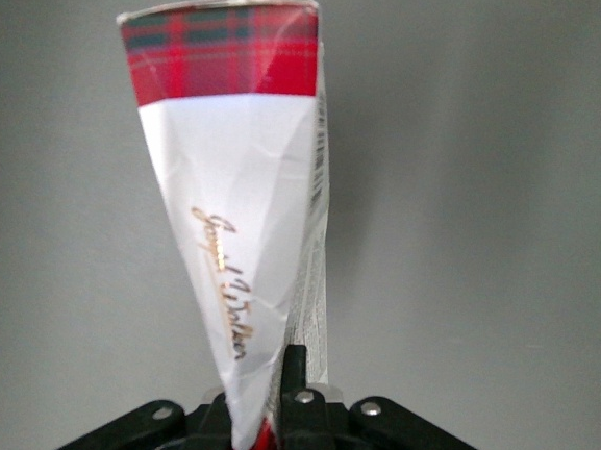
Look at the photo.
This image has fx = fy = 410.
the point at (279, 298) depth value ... 96 millimetres
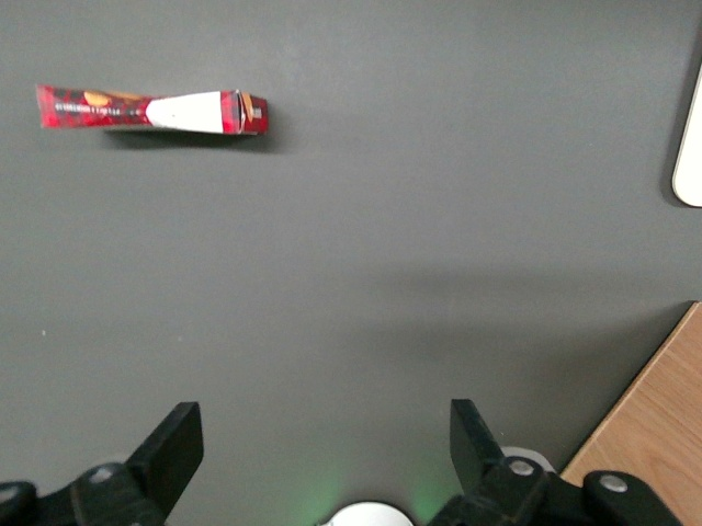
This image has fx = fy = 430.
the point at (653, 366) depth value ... 558 millimetres
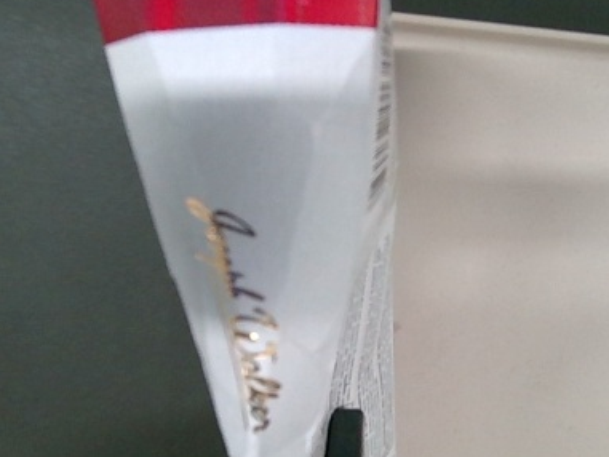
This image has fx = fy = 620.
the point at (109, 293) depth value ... 265 millimetres
